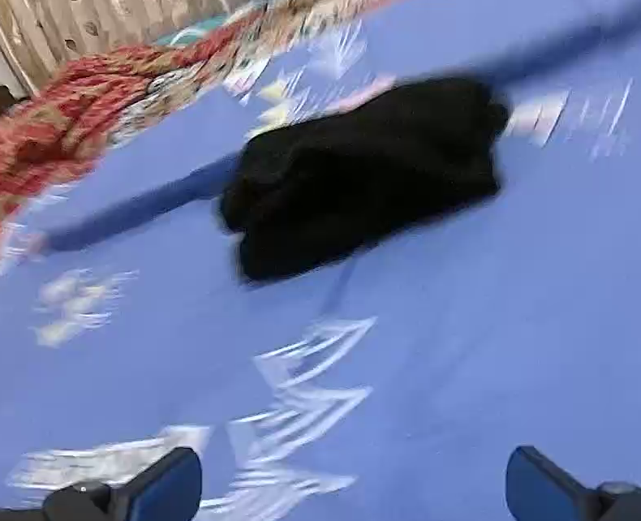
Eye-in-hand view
How far back from the lens is the spot at pixel [498, 359]?
1) 439 mm 2) 153 mm 3) 91 mm 4) 259 mm
Answer:
4)
Estimate depth: the spot at pixel [392, 6].
1) 1863 mm 2) 712 mm 3) 3013 mm 4) 1152 mm
Answer:
2)
What's the z-distance of the spot at pixel [42, 367] from the camera?
1) 849 mm 2) 503 mm 3) 298 mm
Answer:
2)
From the camera, how far is the spot at pixel [385, 404]?
1) 268 mm 2) 384 mm
Answer:
1)
